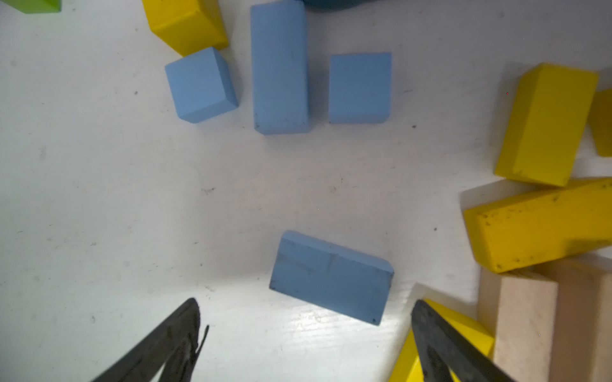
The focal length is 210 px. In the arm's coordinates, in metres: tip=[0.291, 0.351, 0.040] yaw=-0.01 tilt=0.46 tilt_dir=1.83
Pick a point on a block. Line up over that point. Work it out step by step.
Block: at (324, 273)
Where the gripper would land: (313, 292)
Offset right in the image ≈ 0.005 m
Offset up in the image ≈ 0.009 m
Image right, in the arm's axes = (cos(yaw), sin(yaw)) = (cos(-0.01), sin(-0.01)) = (1.000, -0.010)
Image up, in the arm's axes = (-sin(yaw), cos(yaw)) = (0.010, 1.000)
Move = offset right · image right + offset up · image up = 0.005 · (1.000, -0.010) + 0.009 · (0.010, 1.000) = (0.005, 0.009) m
Goal = tip + move = (0.291, 0.351) + (0.005, 0.009) = (0.296, 0.360) m
Length of the move = √(0.005² + 0.009²) = 0.010 m
Already lined up (within 0.02 m)? 0.010 < 0.02, so yes
